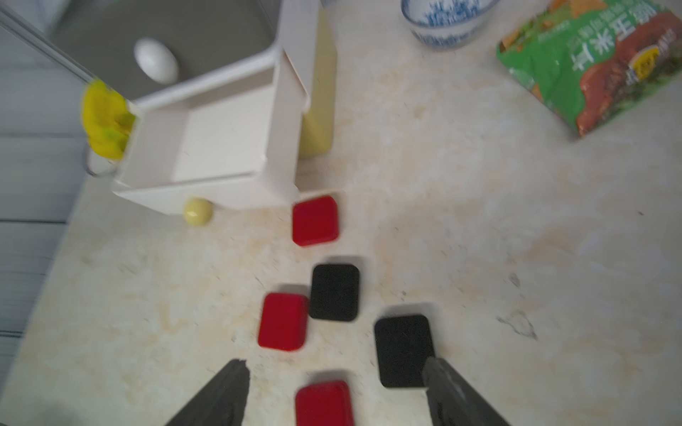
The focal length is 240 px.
Prompt: For alignment with the red box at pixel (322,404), is a rightward move of the end effector required? True or false?
Response: False

Prompt: Depth reading at the red box? (Unit: inches) Leave out the unit.
Response: 8.8

Prompt: How far vertically does the red box sit from the gripper's forward line, in the gripper's own frame? (Unit: inches)
Response: down: 6.0

